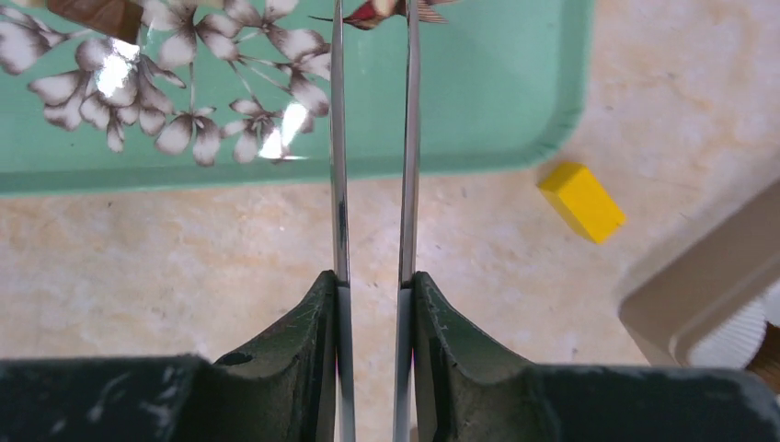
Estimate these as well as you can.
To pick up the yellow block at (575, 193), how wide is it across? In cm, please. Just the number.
2.9
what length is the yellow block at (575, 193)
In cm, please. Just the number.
5.5
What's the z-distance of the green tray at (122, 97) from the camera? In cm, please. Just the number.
21.7
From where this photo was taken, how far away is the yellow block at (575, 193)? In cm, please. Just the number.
24.5
